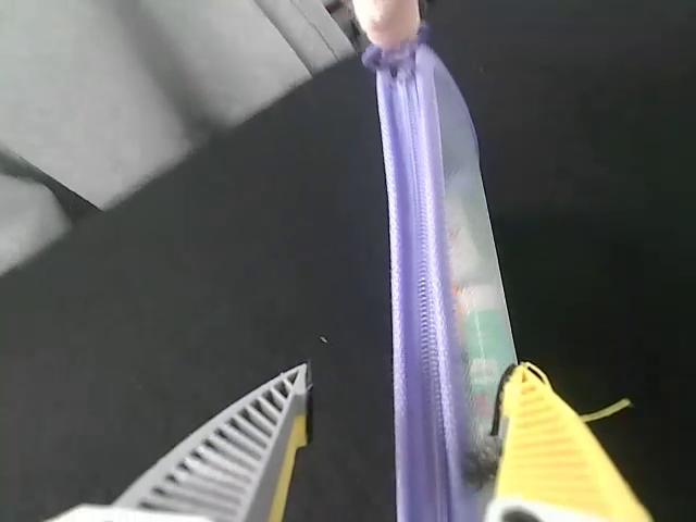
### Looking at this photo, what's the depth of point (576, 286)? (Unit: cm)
28.7 cm.

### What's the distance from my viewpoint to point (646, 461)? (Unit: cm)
22.8 cm.

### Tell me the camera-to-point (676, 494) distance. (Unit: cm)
21.7 cm.

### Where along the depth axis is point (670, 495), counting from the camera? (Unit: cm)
21.8 cm.

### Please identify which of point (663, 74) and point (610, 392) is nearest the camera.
Point (610, 392).

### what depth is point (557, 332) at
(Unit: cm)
27.7 cm.

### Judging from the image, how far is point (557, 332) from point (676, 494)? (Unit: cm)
9.2 cm.

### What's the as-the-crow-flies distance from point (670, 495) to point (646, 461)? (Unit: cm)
1.6 cm.

